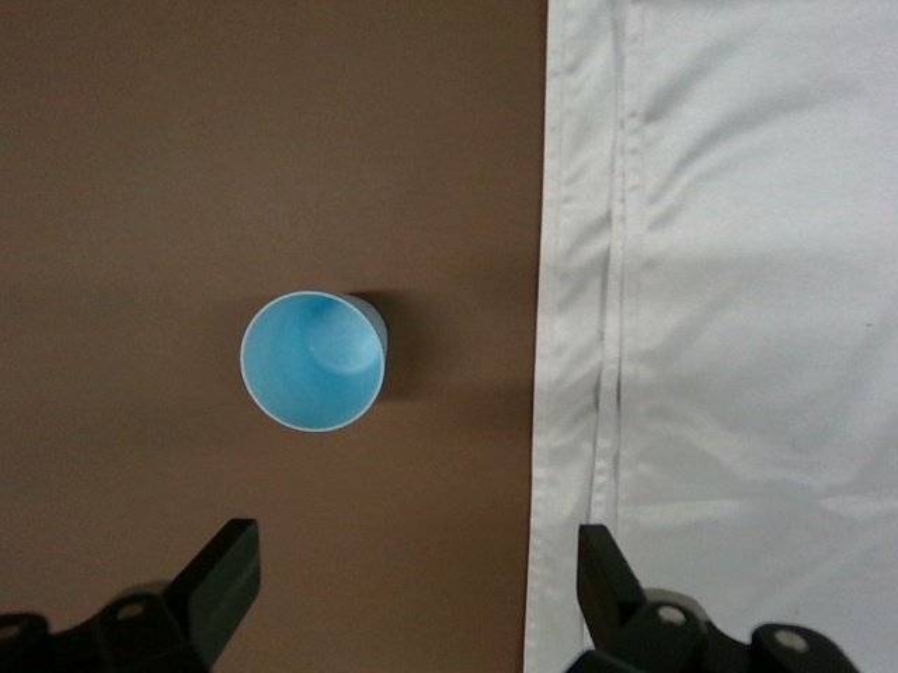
(1) Can you see the blue cup? (Y/N)
Solution: Y
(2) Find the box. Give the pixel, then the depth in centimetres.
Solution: The camera can't see the box from here.
(3) Give the pixel coordinates of the layered cloth.
Solution: (730, 323)
